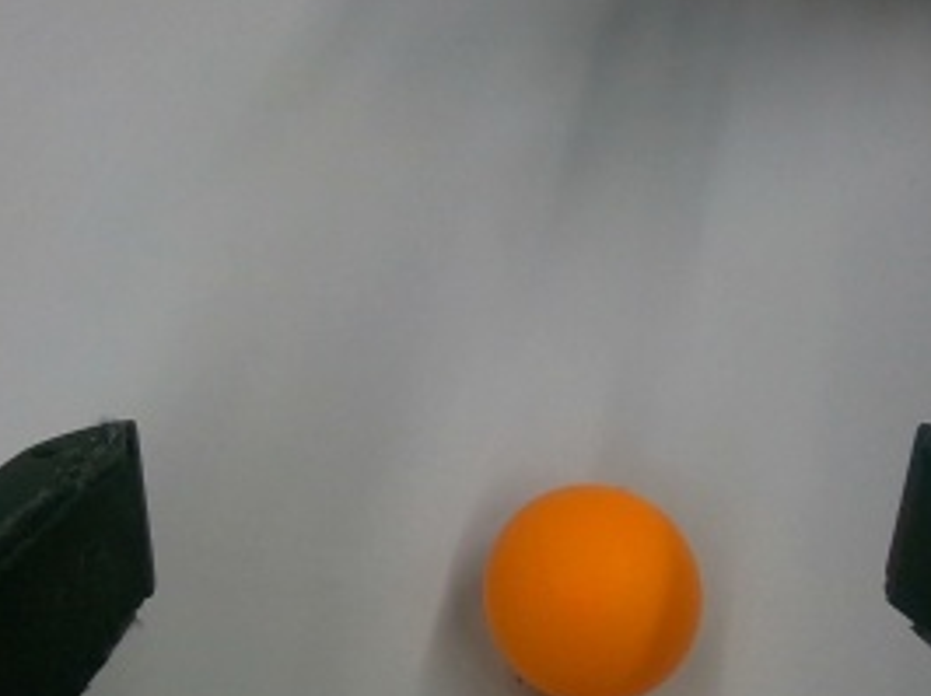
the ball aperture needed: 1.5 in
